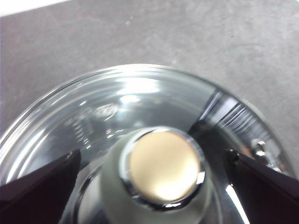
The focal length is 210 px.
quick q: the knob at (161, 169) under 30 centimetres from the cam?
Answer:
yes
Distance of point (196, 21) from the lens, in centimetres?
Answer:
I'd say 54.2 centimetres.
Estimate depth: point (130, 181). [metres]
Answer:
It's 0.112 metres away.
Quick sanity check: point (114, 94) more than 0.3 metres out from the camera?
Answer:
no
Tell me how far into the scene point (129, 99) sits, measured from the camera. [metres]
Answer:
Point (129, 99) sits about 0.229 metres away.
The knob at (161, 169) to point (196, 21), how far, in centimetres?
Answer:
Roughly 51.1 centimetres.
